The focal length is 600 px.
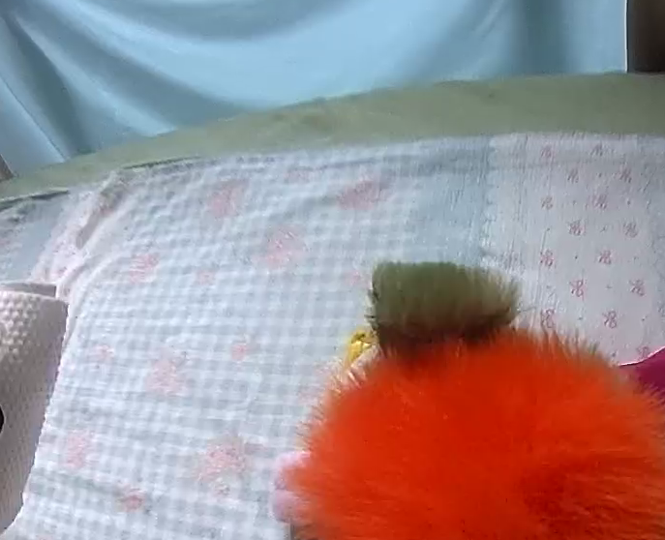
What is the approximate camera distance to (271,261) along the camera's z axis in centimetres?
55.0

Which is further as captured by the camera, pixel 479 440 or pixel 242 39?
pixel 242 39

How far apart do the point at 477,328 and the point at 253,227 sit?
1.648ft

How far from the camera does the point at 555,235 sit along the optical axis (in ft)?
1.506

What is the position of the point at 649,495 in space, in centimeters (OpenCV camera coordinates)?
(4.3, 3.1, 6.9)

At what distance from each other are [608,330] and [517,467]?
0.361 m

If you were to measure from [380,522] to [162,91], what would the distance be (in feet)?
3.397

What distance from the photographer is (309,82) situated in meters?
0.930

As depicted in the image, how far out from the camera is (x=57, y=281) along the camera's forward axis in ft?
2.151

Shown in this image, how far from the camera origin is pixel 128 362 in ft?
1.770

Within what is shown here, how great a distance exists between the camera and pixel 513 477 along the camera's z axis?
7.4 cm

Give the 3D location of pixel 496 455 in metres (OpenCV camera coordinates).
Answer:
(0.022, 0.026, 0.077)

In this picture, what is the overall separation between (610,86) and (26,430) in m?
0.595

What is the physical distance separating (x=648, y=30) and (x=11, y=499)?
0.704m

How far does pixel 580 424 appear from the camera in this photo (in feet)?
0.251

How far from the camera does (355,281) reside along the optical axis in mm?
501

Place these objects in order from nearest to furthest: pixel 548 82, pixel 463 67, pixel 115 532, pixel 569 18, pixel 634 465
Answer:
pixel 634 465 < pixel 115 532 < pixel 548 82 < pixel 569 18 < pixel 463 67

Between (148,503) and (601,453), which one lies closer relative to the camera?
(601,453)

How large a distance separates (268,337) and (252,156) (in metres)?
0.247

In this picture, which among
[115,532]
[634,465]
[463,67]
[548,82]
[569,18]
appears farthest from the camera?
[463,67]

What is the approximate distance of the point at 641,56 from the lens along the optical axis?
59.7 cm

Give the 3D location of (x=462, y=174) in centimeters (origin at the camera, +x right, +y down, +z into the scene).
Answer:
(11.7, -8.9, 53.4)
